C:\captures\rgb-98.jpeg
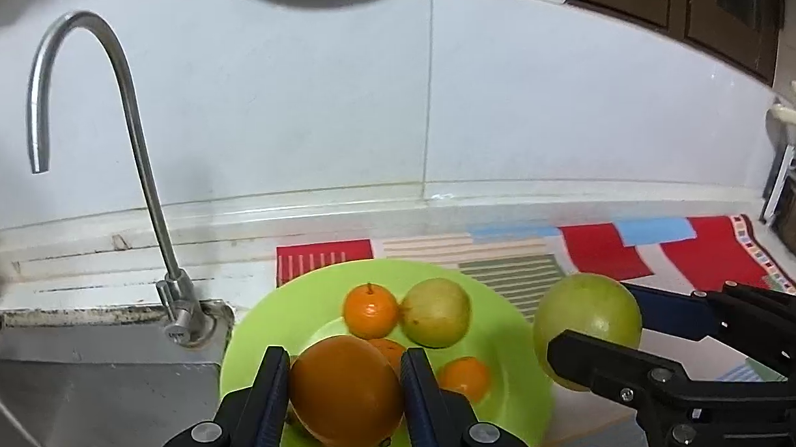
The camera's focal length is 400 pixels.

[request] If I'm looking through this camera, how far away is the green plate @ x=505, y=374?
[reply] 247 millimetres
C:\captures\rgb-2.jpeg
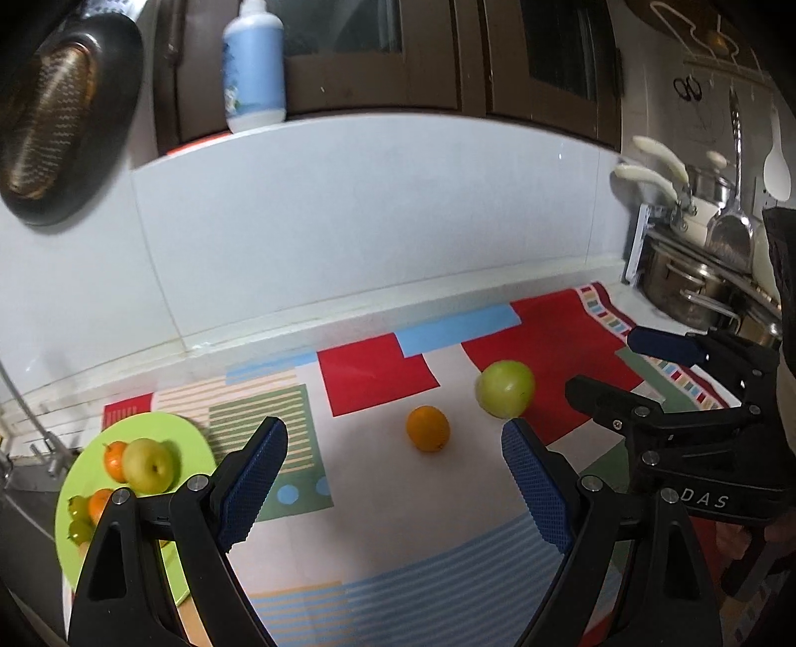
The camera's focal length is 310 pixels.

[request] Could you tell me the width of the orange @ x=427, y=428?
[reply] 33 millimetres
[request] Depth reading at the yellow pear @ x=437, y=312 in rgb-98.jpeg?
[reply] 256 millimetres
